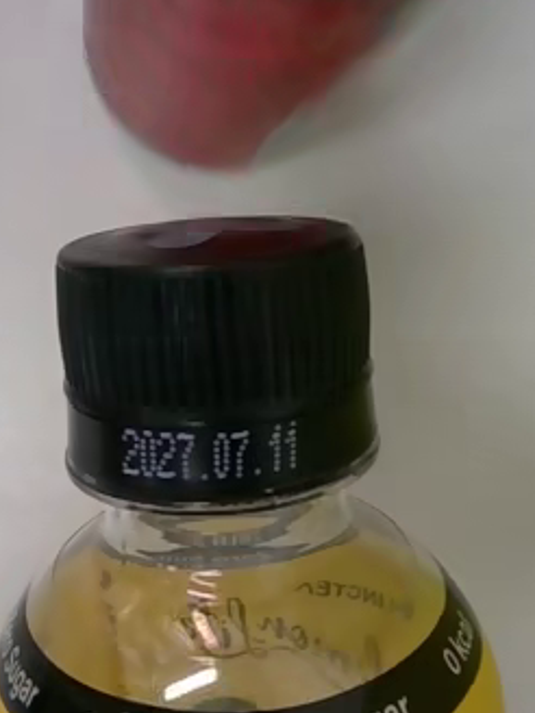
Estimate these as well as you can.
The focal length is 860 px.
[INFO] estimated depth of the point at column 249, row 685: 3.5 inches
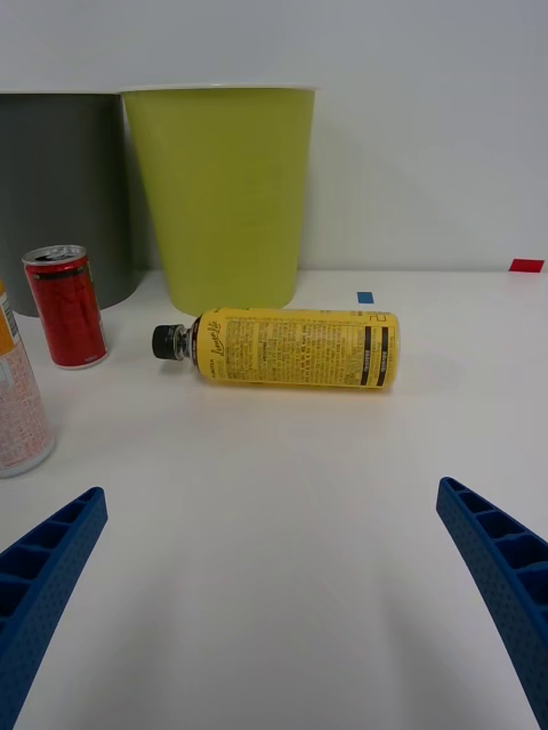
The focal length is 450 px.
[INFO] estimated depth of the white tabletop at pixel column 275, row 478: 11.8 inches
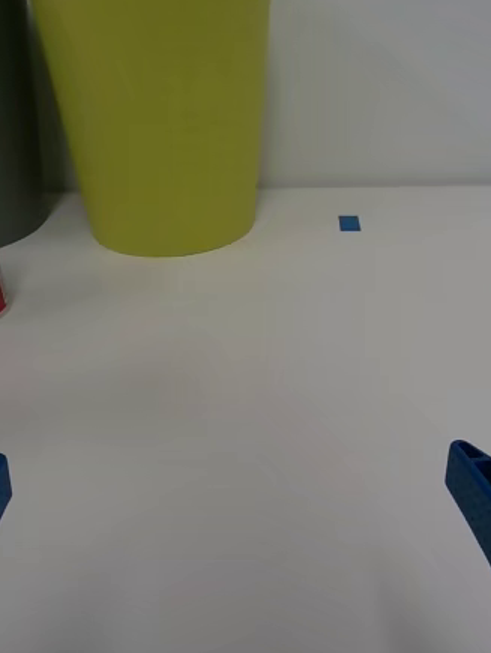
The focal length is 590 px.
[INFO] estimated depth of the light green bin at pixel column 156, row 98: 16.8 inches
